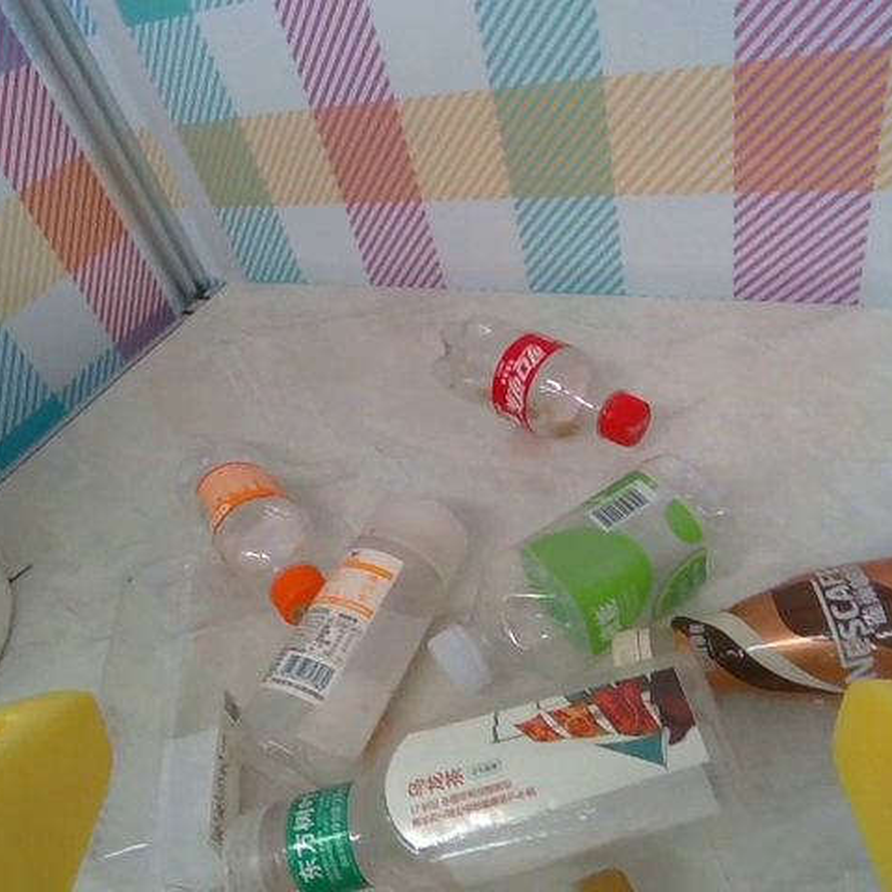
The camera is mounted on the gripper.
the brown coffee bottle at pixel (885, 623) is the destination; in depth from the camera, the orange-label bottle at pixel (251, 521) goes closer
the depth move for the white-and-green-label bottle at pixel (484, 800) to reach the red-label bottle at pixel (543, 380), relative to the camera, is farther
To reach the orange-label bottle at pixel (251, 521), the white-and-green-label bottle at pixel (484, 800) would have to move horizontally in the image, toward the left.
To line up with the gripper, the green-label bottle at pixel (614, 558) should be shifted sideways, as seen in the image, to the left.
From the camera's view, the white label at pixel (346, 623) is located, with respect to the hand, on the left.
